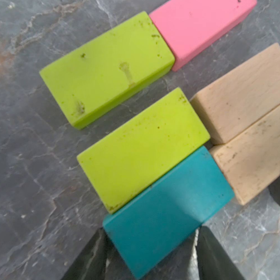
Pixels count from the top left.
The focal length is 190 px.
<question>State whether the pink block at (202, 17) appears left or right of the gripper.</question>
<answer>That's right.</answer>
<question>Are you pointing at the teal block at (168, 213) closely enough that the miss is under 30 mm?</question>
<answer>Yes.</answer>
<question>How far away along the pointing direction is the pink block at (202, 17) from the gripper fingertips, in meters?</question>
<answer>0.056 m more.</answer>
